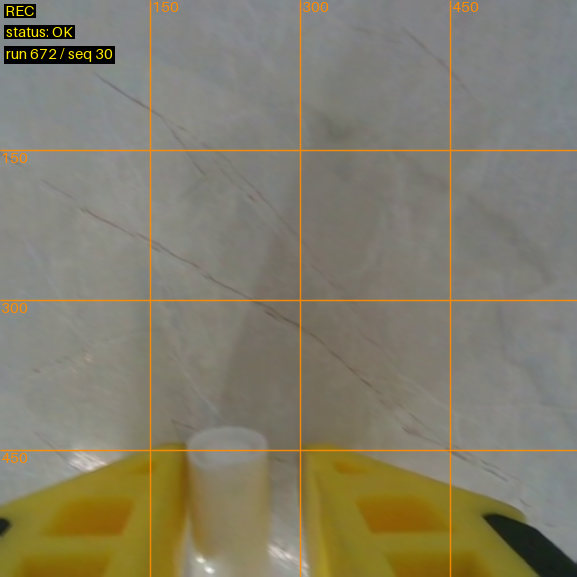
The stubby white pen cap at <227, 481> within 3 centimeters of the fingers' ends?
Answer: yes
